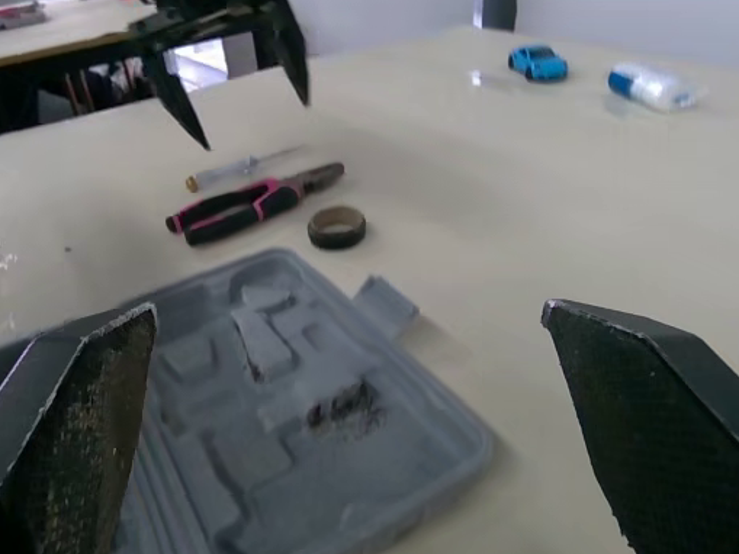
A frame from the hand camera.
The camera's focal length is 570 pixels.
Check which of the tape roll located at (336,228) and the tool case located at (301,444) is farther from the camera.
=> It would be the tape roll.
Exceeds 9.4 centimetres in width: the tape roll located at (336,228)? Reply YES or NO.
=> NO
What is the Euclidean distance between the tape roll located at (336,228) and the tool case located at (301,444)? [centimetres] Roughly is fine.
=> Around 20 centimetres.
